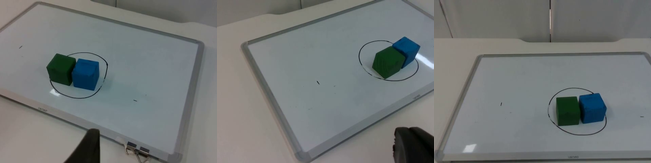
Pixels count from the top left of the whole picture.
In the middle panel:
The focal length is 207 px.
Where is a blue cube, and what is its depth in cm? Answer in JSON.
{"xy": [406, 49], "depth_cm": 50.4}
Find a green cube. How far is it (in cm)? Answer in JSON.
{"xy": [387, 61], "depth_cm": 48.0}
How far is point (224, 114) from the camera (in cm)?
44.8
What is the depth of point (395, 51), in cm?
50.1
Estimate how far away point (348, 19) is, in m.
0.68
